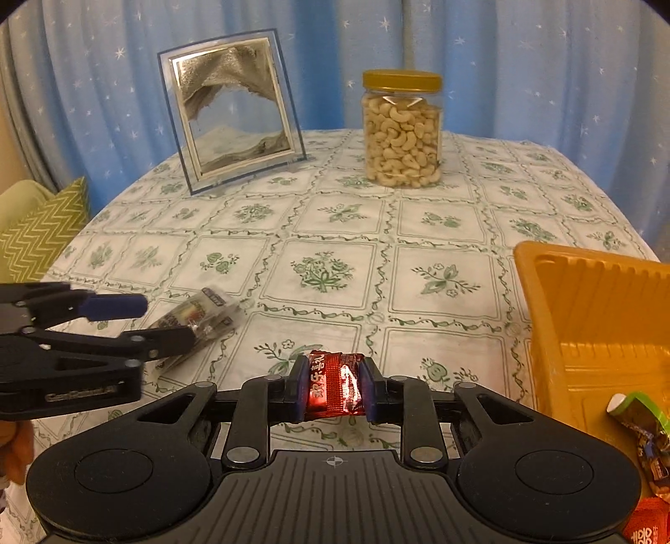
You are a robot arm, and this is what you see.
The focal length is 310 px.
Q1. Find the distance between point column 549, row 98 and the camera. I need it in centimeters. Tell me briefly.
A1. Somewhere near 43 centimetres.

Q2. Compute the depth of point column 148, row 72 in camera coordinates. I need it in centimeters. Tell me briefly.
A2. Roughly 57 centimetres.

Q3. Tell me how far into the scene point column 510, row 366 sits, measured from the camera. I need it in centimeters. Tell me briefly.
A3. It's roughly 18 centimetres from the lens.

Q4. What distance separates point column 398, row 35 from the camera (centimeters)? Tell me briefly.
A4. Depth: 44 centimetres.

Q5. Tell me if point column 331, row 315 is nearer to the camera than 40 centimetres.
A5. Yep.

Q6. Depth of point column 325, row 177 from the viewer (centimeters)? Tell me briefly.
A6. Point column 325, row 177 sits about 39 centimetres away.

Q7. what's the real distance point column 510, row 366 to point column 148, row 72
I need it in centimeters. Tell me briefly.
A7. I'd say 95 centimetres.

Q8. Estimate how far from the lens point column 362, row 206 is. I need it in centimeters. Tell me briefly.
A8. Approximately 33 centimetres.

